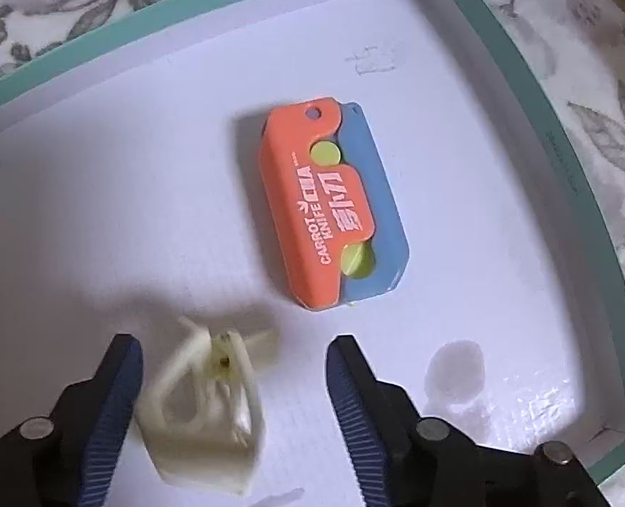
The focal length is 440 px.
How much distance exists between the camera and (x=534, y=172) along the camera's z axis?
0.540 ft

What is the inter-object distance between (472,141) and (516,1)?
0.095 meters

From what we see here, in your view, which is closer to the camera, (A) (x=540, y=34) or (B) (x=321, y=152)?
(B) (x=321, y=152)

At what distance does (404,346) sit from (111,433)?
105 mm

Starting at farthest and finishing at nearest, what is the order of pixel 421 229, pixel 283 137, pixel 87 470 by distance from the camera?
pixel 421 229
pixel 283 137
pixel 87 470

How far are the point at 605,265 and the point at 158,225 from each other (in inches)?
6.78

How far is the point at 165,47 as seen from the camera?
0.544ft

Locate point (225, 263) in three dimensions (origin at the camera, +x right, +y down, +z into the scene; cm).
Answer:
(-3.1, 0.4, 15.8)

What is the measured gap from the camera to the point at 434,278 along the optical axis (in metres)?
0.160

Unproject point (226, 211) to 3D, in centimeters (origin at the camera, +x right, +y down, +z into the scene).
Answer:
(-3.2, -1.5, 16.1)

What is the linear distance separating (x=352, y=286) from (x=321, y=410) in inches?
1.89

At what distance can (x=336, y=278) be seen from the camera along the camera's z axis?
0.449 feet

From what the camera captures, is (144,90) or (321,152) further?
(144,90)

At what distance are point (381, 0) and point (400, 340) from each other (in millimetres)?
147

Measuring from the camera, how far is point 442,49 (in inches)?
6.93

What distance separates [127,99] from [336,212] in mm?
103

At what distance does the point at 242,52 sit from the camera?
17.1 centimetres

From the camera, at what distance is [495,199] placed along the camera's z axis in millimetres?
166

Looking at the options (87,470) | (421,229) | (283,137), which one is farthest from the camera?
(421,229)

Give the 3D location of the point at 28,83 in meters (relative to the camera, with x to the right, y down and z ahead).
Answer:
(-0.116, -0.071, 0.147)

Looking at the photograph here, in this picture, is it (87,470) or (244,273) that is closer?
(87,470)

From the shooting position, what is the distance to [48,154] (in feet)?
0.530

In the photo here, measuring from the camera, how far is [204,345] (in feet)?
0.438
